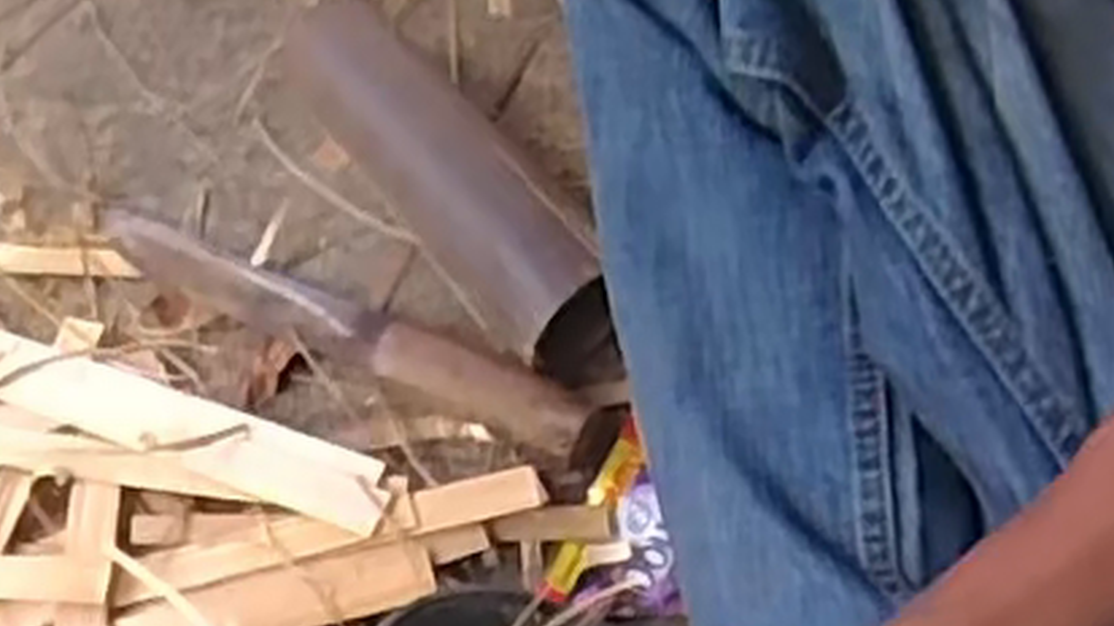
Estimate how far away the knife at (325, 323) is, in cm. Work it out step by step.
Opposite edges: (103, 217), (608, 446)
Actual size parallel to the image plane ~ 28.9 cm
Size in the image = sqrt((608 - 103)**2 + (446 - 217)**2) = 554 px
Focal length ~ 1510 px
Distance from the camera = focal length * actual size / size in the image = 1510 * 28.9 / 554 = 78.8 cm
